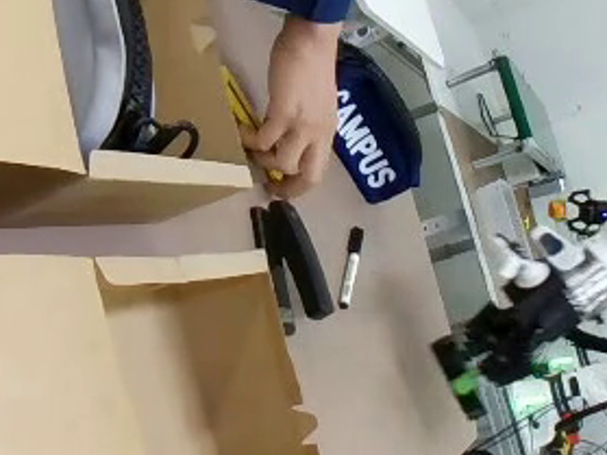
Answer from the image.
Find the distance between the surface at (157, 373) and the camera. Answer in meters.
Close to 0.531 m.
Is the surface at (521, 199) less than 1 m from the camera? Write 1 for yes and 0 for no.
0
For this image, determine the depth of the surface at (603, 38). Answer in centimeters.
It's about 347.6 cm away.
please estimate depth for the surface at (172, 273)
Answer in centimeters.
Roughly 42.9 cm from the viewpoint.
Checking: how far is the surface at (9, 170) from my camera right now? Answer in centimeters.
I'd say 40.6 cm.
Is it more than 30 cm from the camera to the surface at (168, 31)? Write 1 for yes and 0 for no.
1
